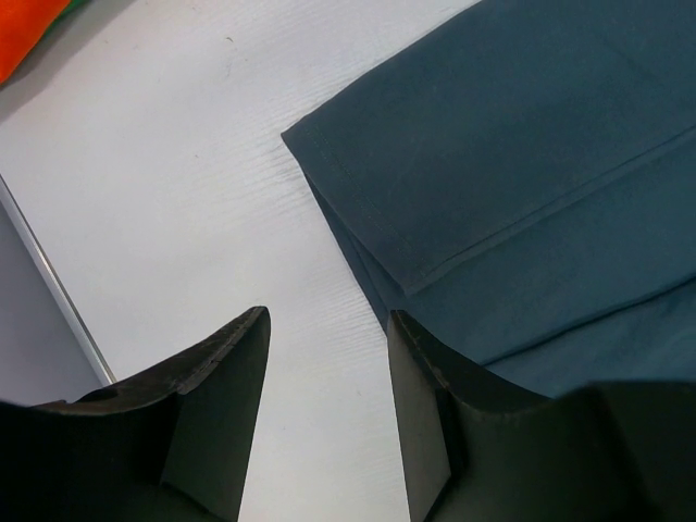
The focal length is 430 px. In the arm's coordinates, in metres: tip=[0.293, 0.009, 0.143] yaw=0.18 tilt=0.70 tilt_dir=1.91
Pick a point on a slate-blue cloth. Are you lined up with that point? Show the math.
Slate-blue cloth: at (501, 176)
Going straight down, the gripper lands at: (361, 255)
Error right in the image ≈ 0.082 m
Error up in the image ≈ 0.050 m
Image right, in the arm's axes = (cos(yaw), sin(yaw)) = (cos(0.18), sin(0.18)) = (0.984, 0.179)
Image up, in the arm's axes = (-sin(yaw), cos(yaw)) = (-0.179, 0.984)
Move = error right × image right + error up × image up = 0.082 × (0.984, 0.179) + 0.050 × (-0.179, 0.984) = (0.072, 0.064) m
Goal = tip + move = (0.293, 0.009) + (0.072, 0.064) = (0.365, 0.073) m
Length of the move = √(0.072² + 0.064²) = 0.096 m
Lined up (within 0.02 m)? 0.096 ≥ 0.02, so no
